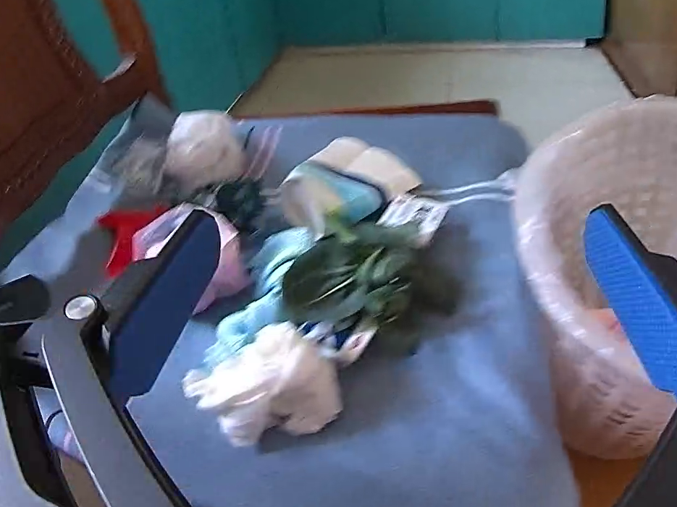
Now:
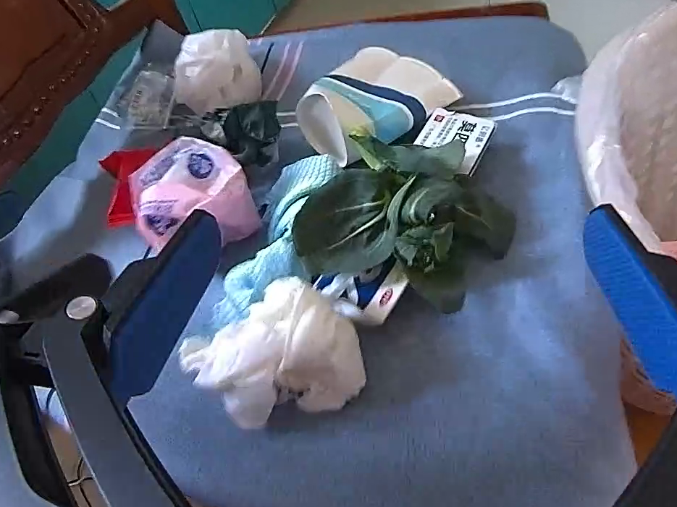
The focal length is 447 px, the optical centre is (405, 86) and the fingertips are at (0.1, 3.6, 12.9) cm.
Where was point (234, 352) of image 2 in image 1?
[233, 381]
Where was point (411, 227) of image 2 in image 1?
[377, 287]
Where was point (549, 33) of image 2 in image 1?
[497, 130]
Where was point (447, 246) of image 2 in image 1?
[406, 302]
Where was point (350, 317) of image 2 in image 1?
[328, 357]
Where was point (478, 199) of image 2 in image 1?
[431, 268]
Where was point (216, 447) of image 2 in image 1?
[210, 463]
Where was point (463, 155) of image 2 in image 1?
[420, 233]
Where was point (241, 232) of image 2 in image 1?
[232, 288]
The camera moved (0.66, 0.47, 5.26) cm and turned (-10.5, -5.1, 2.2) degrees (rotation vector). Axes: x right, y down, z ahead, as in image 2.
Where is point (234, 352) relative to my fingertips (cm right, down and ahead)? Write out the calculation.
In image 1: (233, 381)
Lens distortion: too large to triangulate
Estimated depth ≈ 14.2 cm
Right of the camera ≈ -6.7 cm
Down from the camera ≈ 10.4 cm
From the fingertips = (right, down, depth) − fingertips = (-6.7, 10.4, 14.2) − (0.1, 3.6, 12.9) = (-6.8, 6.8, 1.3) cm
Would closing now pinch that exact spot? no
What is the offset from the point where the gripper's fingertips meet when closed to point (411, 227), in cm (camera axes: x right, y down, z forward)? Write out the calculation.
In image 1: (377, 287)
Lens distortion: too large to triangulate
Estimated depth ≈ 19.1 cm
Right of the camera ≈ 0.2 cm
Down from the camera ≈ 6.3 cm
From the fingertips = (right, down, depth) − fingertips = (0.2, 6.3, 19.1) − (0.1, 3.6, 12.9) = (0.1, 2.7, 6.2) cm
Would closing now pinch that exact spot? no
